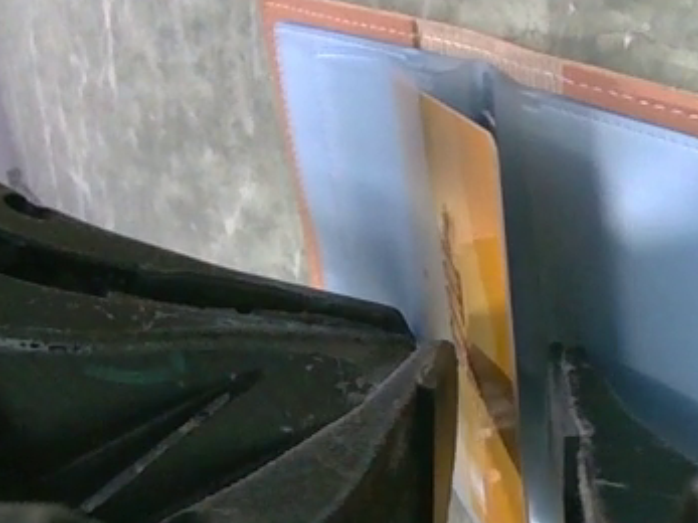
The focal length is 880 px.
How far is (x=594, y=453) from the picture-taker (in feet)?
0.293

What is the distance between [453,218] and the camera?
0.503 feet

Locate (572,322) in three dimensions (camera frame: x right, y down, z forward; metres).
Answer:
(0.037, 0.010, 0.141)

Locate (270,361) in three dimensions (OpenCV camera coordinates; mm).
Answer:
(-14, 19, 173)

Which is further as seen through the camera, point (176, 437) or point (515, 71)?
point (176, 437)

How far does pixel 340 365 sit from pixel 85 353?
0.047 meters

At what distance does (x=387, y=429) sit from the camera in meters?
0.102

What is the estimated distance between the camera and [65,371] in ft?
0.532

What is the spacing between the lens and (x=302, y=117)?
20.2cm

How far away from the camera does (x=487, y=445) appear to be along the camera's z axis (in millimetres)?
162

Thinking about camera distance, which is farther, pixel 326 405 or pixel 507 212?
pixel 326 405

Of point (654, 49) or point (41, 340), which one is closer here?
point (654, 49)

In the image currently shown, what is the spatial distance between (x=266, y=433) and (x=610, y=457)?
0.103 meters

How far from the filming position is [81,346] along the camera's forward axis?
0.156 m

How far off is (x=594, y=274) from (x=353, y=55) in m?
0.072

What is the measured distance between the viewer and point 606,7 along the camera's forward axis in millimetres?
124

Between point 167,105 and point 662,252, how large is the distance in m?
0.243
